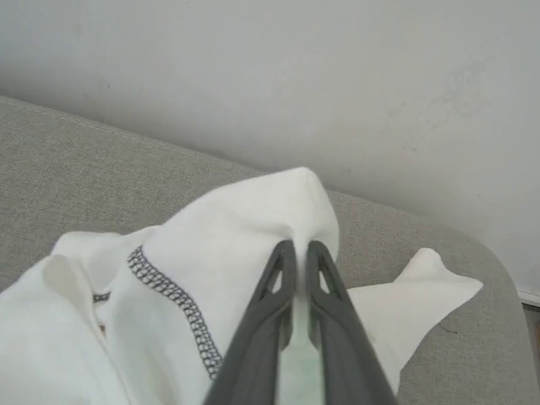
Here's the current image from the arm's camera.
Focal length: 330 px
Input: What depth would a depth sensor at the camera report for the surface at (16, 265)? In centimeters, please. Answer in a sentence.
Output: It's 20.1 cm away.
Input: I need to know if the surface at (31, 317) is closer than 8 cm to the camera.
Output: no
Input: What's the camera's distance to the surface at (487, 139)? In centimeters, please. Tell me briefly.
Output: Somewhere near 30.7 cm.
